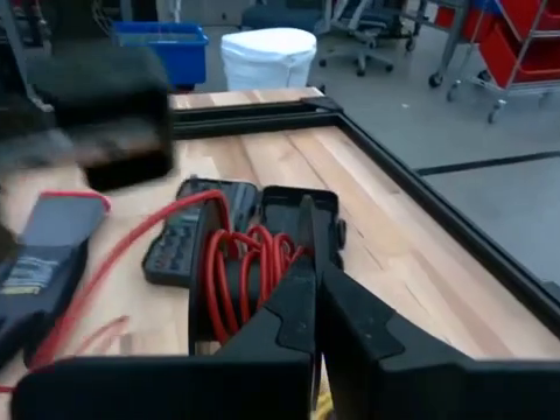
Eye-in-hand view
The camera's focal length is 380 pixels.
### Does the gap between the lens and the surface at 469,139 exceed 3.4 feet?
Yes.

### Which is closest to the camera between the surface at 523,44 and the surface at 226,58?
The surface at 226,58.

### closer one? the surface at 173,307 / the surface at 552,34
The surface at 173,307.

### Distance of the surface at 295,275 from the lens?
0.3 feet.

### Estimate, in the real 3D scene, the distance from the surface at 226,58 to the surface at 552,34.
7.4 feet.

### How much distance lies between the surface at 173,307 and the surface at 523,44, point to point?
9.9 feet.

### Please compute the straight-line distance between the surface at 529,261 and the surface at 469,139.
3.8 feet.

